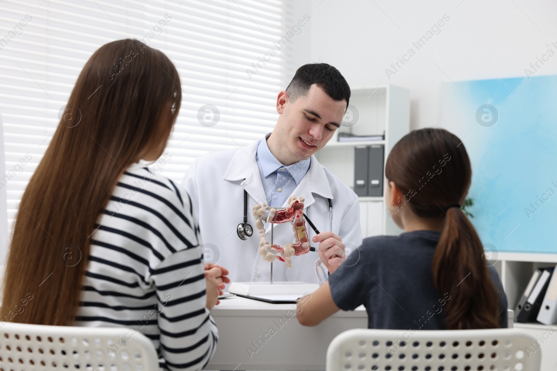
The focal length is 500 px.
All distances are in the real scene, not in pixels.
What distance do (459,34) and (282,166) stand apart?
2418 mm

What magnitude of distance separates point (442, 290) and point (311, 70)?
51.1 inches

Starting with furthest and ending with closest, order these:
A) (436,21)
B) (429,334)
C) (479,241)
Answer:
(436,21) > (479,241) > (429,334)

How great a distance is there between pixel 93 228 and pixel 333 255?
782 millimetres

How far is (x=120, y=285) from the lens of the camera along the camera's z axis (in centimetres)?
96

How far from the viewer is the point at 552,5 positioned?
3531 mm

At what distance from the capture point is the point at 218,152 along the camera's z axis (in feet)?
7.24

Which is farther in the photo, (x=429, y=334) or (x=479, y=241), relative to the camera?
(x=479, y=241)

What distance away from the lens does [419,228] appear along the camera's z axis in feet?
3.95

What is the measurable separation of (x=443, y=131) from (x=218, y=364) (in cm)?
79

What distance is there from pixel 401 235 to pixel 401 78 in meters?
3.12

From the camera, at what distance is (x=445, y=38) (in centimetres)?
386

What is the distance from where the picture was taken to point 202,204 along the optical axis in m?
2.05

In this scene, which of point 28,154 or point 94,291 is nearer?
point 94,291

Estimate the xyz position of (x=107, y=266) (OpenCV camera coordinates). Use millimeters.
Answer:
(-326, 156, 957)

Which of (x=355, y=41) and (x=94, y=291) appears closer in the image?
(x=94, y=291)

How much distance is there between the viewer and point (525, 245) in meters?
3.39

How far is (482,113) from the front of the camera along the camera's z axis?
142 inches

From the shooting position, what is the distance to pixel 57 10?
2793 mm

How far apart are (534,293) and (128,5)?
10.2 ft

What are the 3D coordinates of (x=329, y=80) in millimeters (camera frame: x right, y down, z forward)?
(207, -429, 2049)

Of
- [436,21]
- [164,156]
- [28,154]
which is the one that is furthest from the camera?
[436,21]

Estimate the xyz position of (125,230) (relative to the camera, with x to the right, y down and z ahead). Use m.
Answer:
(-0.29, 0.09, 0.96)
